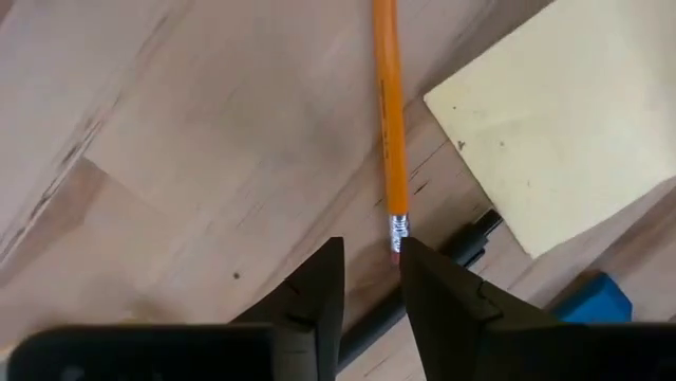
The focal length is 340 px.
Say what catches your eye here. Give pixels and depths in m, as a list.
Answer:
- blue block (597, 300): 0.134 m
- dark pen (464, 242): 0.129 m

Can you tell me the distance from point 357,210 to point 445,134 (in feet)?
0.138

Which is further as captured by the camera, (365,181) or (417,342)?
(365,181)

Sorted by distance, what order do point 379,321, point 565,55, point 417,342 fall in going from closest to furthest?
point 417,342 < point 565,55 < point 379,321

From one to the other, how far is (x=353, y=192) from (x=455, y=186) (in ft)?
0.126

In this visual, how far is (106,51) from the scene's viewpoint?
0.115m

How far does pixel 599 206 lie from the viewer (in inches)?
5.04

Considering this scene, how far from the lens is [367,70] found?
11.8 cm

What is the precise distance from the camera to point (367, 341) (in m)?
0.136

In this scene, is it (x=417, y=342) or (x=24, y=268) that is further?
(x=24, y=268)

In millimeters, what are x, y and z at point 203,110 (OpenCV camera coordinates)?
(-49, -28, 120)

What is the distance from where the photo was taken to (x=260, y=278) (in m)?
0.135

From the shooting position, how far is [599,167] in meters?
0.124

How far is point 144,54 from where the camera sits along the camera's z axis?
0.115m

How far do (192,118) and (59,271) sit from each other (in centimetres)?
8.1

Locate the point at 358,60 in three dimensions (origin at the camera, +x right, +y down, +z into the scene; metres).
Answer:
(0.005, -0.045, 0.118)

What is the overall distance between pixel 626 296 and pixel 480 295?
12.0 centimetres

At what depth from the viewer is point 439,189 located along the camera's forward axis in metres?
0.129
